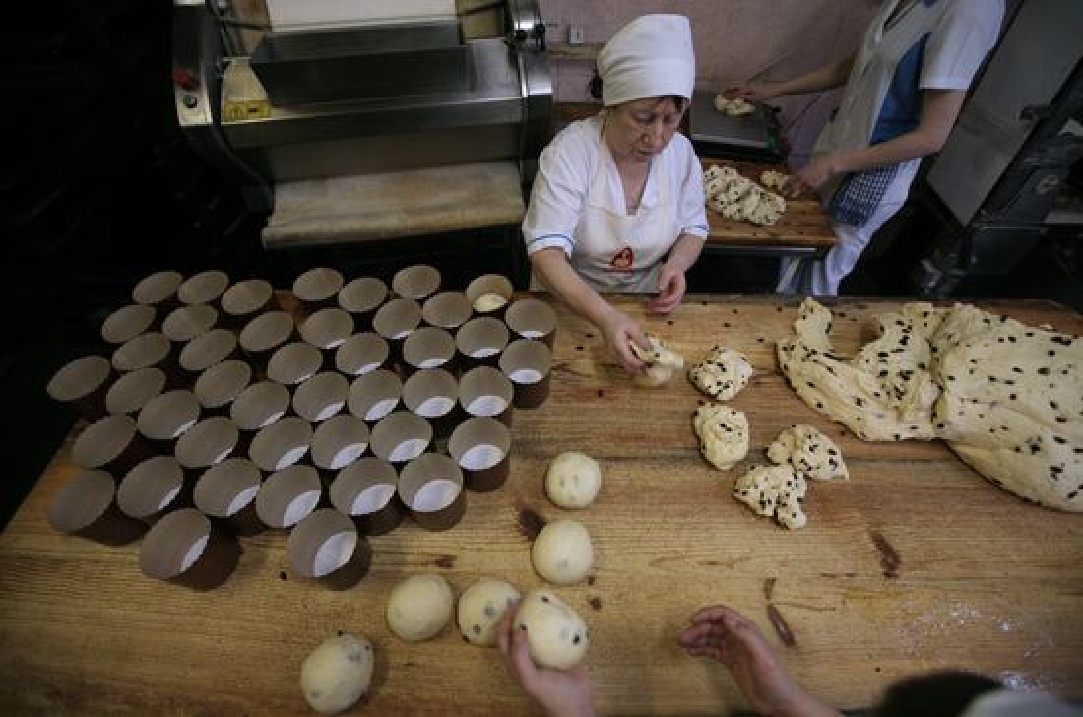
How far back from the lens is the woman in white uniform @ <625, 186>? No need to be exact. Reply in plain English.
By my estimate, the woman in white uniform @ <625, 186> is 1.4 metres from the camera.
